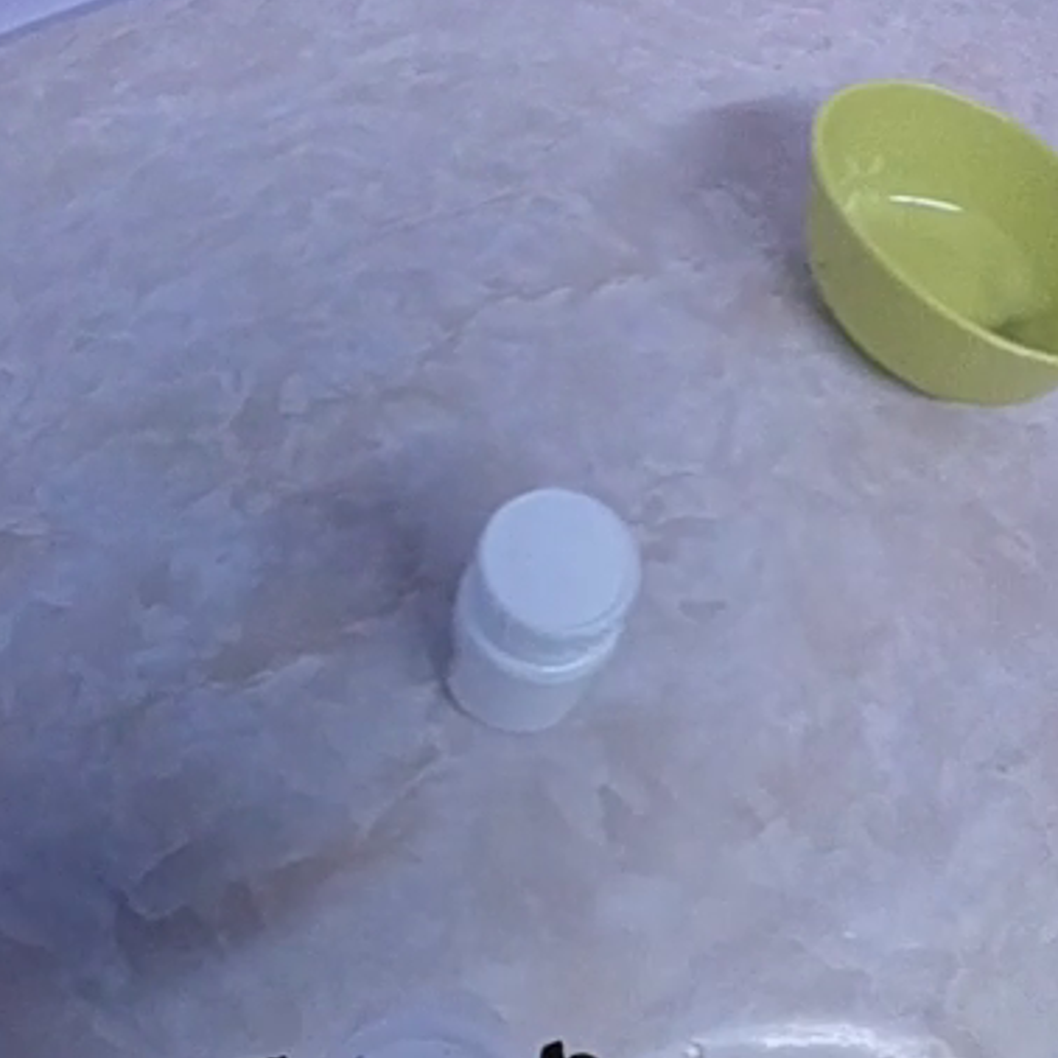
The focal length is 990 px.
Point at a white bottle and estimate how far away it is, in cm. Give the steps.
Location: (549, 589)
Edges: (462, 580), (616, 640)
Size in the image = sqrt((616 - 462)^2 + (640 - 580)^2) = 165 px
Real size: about 3.0 cm
Distance from the camera = focal length * real size / size in the image = 990 * 3.0 / 165 = 18.0 cm
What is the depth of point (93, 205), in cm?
28.2
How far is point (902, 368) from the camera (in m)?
0.248
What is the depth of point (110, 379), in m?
0.256
